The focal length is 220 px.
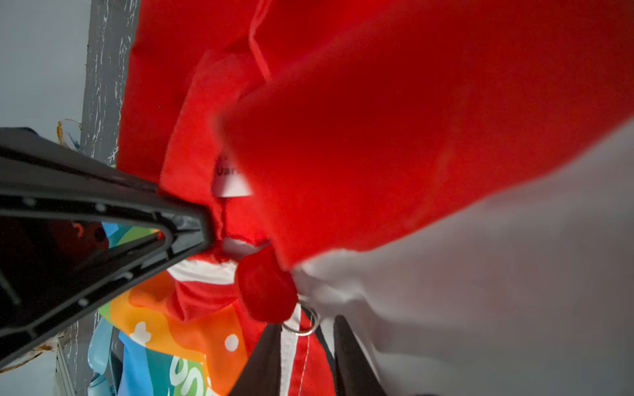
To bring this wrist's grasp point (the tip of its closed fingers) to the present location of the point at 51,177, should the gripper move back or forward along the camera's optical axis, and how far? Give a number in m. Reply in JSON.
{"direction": "back", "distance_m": 0.024}

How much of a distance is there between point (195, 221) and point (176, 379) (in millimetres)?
174

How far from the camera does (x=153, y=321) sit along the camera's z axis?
0.369 feet

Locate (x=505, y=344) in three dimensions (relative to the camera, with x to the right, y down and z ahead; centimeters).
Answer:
(6.2, 4.2, 6.9)

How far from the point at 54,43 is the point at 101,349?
525 mm

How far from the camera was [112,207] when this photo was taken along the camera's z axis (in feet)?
0.25

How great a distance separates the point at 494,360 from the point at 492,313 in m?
0.01

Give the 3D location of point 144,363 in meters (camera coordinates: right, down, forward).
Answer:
(-0.146, 0.135, 0.196)

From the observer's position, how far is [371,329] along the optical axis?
0.09 metres

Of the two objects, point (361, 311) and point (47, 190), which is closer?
point (47, 190)

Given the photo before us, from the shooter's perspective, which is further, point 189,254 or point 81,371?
point 81,371

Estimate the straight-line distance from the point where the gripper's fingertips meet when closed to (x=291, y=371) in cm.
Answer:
2.7

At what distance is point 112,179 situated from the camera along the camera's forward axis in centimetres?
8.1

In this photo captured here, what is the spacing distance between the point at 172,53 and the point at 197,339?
0.14m

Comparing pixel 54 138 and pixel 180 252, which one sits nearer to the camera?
pixel 180 252

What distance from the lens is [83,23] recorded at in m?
0.43

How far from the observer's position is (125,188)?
0.257 ft

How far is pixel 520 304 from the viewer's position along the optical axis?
6.8 centimetres

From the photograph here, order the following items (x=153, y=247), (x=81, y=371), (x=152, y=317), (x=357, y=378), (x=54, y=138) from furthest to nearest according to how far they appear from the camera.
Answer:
1. (x=54, y=138)
2. (x=81, y=371)
3. (x=152, y=317)
4. (x=153, y=247)
5. (x=357, y=378)

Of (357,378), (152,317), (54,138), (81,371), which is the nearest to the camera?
(357,378)

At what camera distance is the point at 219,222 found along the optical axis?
84 millimetres

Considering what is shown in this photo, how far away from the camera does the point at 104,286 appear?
0.08m

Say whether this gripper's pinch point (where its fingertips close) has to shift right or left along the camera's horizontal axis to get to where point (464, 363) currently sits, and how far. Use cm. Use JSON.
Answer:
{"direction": "right", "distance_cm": 5.2}

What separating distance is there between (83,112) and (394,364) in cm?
68.1

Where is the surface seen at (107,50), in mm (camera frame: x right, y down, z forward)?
(-329, -227, 361)

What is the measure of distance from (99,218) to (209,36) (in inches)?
3.54

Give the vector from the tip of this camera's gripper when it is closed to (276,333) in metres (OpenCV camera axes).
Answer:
(-0.013, -0.004, -0.013)
